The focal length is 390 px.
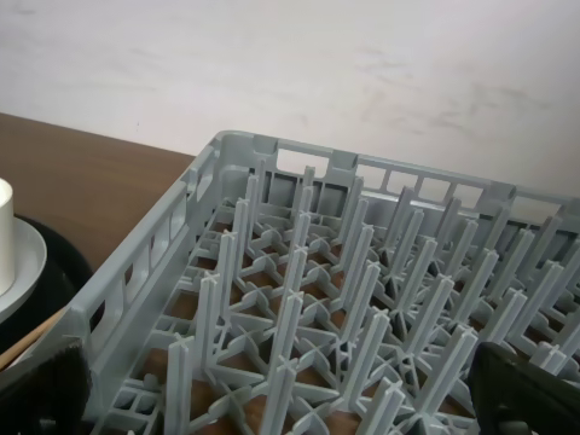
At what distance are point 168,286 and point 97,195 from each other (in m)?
0.234

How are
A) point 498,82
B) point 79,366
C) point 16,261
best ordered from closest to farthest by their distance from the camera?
point 79,366
point 16,261
point 498,82

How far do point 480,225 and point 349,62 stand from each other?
273mm

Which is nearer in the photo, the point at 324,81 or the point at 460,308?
the point at 460,308

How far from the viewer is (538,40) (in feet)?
1.621

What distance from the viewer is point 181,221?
13.13 inches

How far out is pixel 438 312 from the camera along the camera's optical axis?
29.7 cm

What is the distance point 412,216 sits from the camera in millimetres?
435

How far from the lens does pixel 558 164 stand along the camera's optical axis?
55.7 cm

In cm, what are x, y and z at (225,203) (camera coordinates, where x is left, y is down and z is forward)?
(8.0, -1.7, 48.0)

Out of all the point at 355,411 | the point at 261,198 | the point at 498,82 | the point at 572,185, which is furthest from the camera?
the point at 572,185

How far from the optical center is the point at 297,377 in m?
0.285

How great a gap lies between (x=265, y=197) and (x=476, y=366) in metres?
0.412

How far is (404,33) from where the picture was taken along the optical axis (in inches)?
20.18

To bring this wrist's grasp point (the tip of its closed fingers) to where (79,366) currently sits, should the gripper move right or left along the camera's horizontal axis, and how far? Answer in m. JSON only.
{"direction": "left", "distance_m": 0.046}

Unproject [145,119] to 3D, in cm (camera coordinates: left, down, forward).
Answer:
(23.4, -16.0, 62.5)

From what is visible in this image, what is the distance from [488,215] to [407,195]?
0.109m

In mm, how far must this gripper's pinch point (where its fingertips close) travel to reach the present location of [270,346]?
219

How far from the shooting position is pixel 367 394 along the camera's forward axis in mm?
279

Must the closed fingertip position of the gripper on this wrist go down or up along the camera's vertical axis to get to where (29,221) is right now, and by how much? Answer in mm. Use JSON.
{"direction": "up", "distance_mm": 30}

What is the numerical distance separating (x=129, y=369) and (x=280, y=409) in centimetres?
11.6

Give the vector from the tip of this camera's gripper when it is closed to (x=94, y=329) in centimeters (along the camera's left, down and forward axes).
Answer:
(10.8, 2.9, 12.4)

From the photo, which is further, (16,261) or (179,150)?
(179,150)

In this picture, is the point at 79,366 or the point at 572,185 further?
the point at 572,185

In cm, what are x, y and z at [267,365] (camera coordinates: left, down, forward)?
(1.6, 10.8, 28.5)

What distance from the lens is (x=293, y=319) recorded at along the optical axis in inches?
9.78

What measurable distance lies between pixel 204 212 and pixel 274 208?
0.334ft
